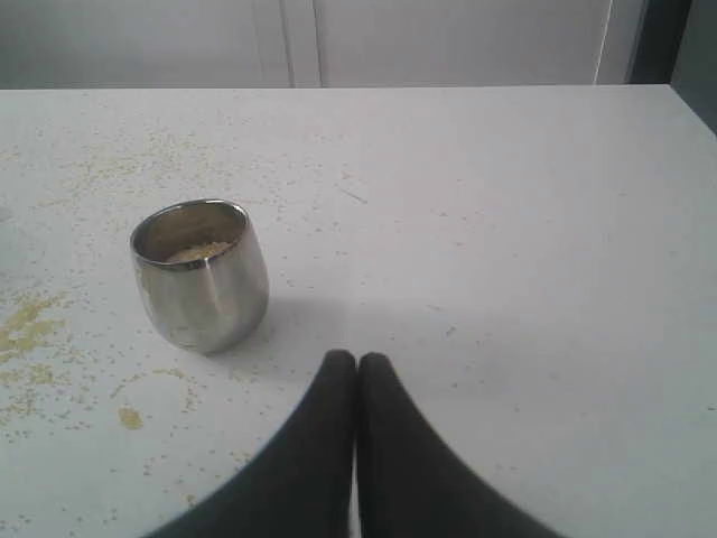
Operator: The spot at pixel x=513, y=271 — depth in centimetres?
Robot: 42.3
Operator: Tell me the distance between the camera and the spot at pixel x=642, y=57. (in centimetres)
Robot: 76.6
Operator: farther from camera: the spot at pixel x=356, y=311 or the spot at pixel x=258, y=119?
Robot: spot at pixel x=258, y=119
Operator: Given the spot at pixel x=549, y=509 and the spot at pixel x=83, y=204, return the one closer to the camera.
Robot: spot at pixel x=549, y=509
